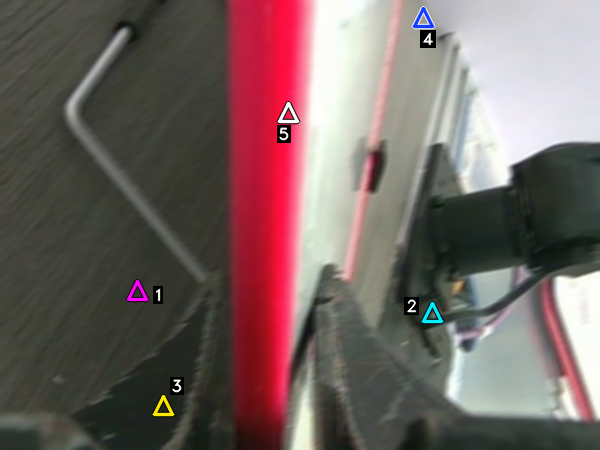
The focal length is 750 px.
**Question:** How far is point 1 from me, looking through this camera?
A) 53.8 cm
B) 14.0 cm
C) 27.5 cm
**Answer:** C

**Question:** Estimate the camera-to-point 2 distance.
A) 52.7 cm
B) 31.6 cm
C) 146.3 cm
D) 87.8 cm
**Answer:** A

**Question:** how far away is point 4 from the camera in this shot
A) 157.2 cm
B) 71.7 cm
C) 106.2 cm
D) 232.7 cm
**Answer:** B

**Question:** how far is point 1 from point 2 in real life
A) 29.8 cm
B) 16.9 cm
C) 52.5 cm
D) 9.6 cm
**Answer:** A

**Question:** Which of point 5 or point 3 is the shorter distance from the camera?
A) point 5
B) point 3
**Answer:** A

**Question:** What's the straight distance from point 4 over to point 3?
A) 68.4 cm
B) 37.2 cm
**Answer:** A

